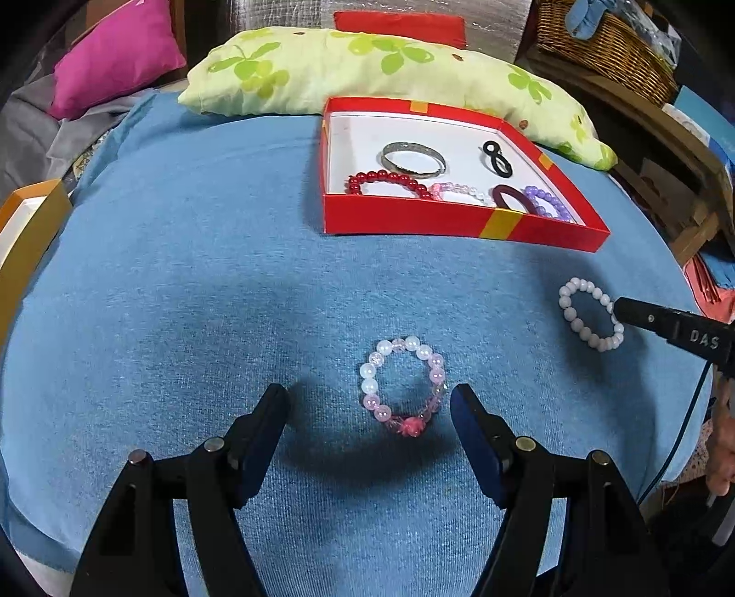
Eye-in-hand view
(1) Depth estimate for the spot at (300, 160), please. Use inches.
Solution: 9.4in
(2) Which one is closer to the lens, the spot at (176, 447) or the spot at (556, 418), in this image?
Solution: the spot at (176, 447)
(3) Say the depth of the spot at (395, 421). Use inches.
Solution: 4.9in
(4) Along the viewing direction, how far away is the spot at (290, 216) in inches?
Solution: 7.5in
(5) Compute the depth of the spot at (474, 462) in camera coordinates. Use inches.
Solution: 3.3in
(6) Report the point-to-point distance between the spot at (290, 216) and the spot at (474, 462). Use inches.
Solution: 7.4in
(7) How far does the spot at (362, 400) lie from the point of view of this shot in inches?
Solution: 5.1in
